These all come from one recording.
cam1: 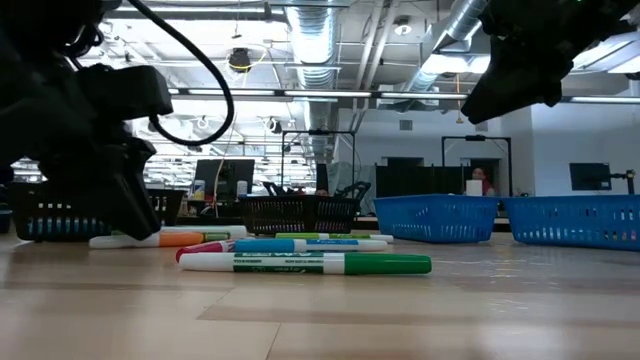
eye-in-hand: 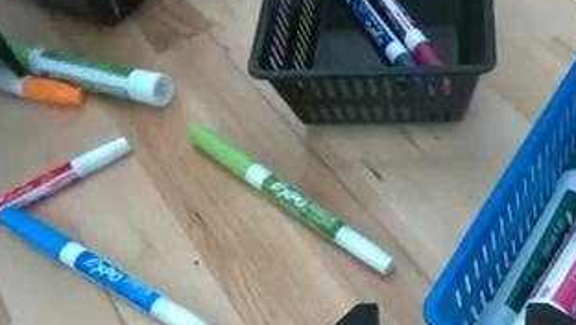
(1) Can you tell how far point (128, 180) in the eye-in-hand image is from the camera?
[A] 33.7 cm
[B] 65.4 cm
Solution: [A] 33.7 cm
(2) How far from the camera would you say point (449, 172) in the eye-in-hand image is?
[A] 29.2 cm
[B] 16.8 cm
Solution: [A] 29.2 cm
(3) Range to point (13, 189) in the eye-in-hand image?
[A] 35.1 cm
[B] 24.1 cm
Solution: [A] 35.1 cm
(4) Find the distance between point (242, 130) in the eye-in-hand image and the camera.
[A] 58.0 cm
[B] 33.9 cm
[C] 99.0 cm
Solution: [B] 33.9 cm
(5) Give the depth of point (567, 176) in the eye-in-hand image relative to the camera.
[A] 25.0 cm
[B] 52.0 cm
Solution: [A] 25.0 cm
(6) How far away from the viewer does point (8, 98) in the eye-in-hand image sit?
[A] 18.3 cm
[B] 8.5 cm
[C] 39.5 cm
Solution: [C] 39.5 cm
